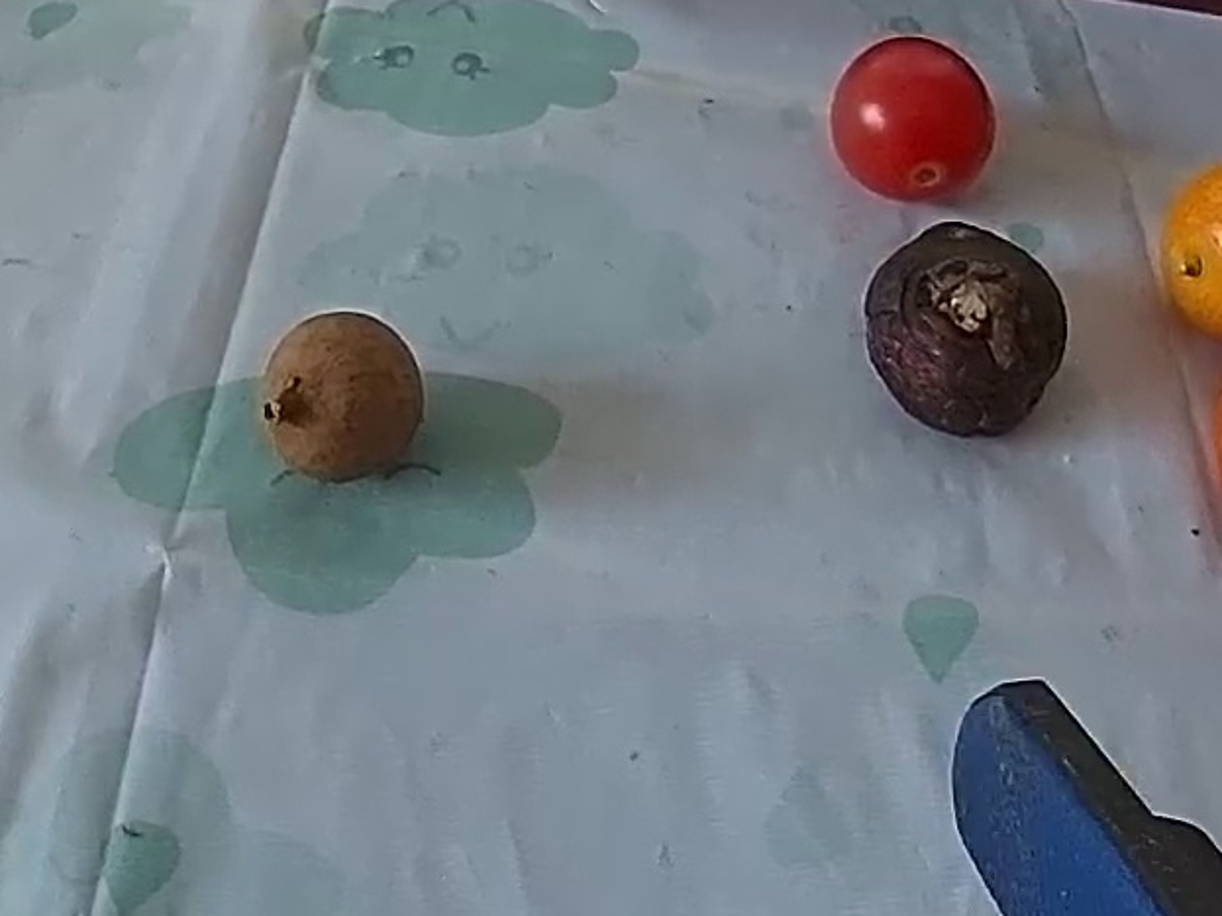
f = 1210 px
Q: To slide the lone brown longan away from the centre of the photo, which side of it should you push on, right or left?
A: right
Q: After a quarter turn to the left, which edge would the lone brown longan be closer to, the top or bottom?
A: bottom
